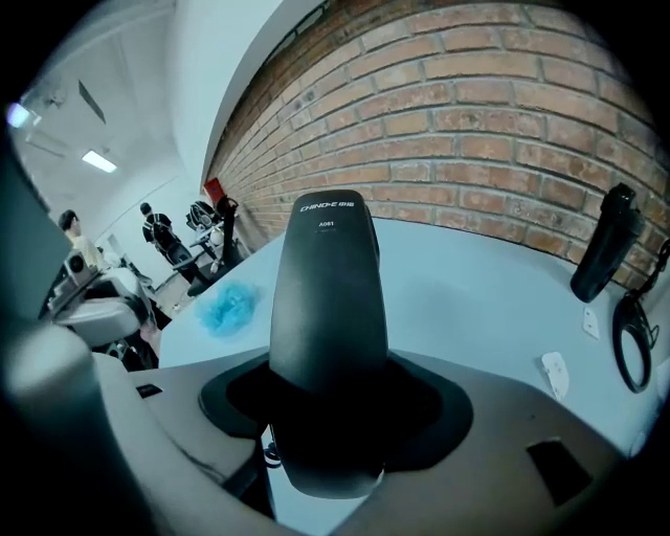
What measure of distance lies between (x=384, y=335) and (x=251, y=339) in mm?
298

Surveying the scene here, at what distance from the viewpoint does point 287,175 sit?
697mm

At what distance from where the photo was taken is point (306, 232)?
0.310ft

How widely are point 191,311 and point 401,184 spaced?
75.7cm

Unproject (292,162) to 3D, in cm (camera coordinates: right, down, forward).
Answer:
(-18.3, -45.3, 61.4)

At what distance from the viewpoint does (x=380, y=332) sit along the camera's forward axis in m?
0.071

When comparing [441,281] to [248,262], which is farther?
[248,262]

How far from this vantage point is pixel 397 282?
288mm

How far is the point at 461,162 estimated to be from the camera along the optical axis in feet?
0.832

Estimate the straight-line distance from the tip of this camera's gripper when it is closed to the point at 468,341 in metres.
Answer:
0.208

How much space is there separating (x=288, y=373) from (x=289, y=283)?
0.044 metres

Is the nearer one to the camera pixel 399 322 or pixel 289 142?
pixel 399 322

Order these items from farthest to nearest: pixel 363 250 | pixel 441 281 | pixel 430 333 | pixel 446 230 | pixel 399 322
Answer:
pixel 446 230 > pixel 441 281 > pixel 399 322 > pixel 430 333 > pixel 363 250

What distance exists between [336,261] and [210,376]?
83 millimetres

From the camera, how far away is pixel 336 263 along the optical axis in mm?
84

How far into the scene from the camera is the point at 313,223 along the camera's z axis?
0.317ft

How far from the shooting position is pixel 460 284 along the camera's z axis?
0.238 m

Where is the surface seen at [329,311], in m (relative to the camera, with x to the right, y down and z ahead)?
(-0.002, 0.022, 0.073)

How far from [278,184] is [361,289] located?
906 mm

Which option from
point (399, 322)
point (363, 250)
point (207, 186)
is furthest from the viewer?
point (207, 186)

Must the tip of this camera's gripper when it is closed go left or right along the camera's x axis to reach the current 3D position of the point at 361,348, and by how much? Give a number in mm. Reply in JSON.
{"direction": "right", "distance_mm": 20}

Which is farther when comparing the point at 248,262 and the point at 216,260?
the point at 216,260

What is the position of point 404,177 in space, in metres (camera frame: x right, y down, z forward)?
(0.187, -0.234, 0.368)

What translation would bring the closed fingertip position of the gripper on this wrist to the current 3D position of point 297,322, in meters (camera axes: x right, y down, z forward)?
(-0.010, -0.026, -0.036)

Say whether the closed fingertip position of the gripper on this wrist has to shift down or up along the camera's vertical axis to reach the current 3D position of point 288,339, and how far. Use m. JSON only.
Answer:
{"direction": "up", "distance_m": 0.019}

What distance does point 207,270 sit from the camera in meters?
1.329

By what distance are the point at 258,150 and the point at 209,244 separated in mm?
1306
